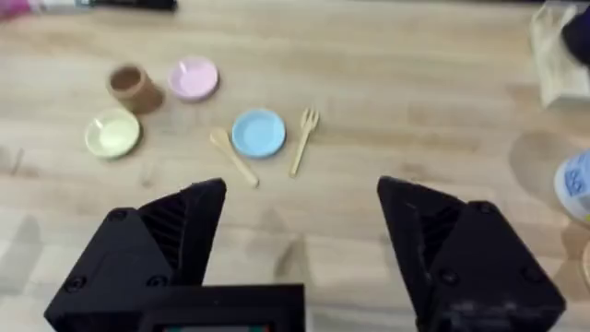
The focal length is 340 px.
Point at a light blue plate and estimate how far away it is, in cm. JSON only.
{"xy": [259, 125], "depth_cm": 51.1}
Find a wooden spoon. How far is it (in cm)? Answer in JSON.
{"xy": [219, 138], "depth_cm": 50.9}
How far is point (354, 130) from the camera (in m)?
0.511
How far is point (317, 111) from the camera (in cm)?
52.4
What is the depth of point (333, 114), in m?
0.522
